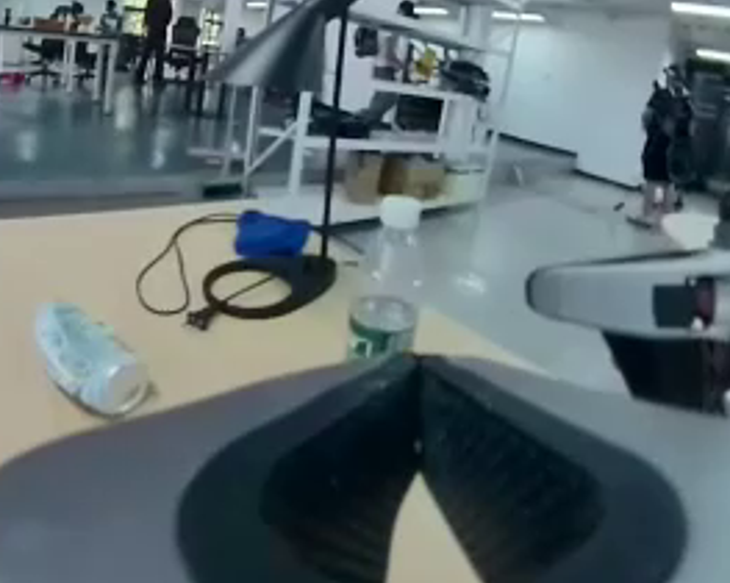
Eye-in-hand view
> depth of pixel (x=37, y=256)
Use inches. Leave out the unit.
21.5
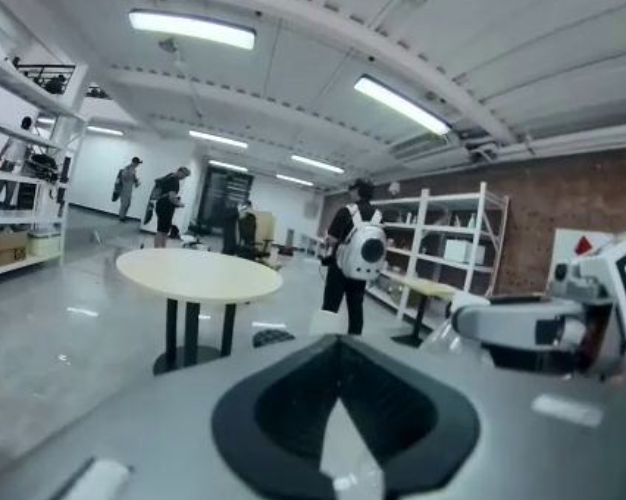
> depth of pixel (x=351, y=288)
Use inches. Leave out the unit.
73.6
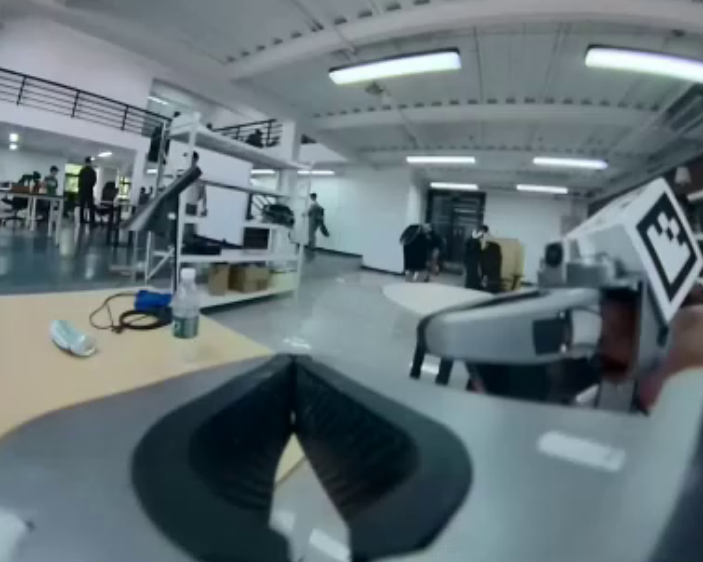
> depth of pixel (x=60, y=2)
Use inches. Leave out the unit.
26.7
